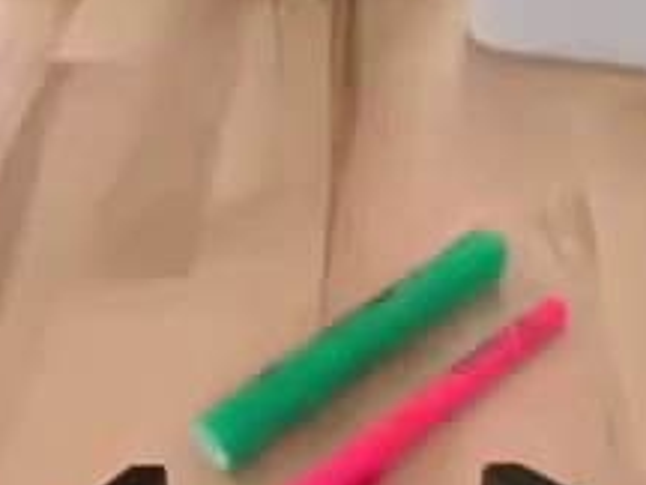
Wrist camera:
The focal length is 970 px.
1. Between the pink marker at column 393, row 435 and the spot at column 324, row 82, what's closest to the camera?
That would be the pink marker at column 393, row 435.
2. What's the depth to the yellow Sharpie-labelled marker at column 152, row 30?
There isn't a yellow Sharpie-labelled marker in this view.
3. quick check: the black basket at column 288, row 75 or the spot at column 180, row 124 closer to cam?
I can't spot any black basket.
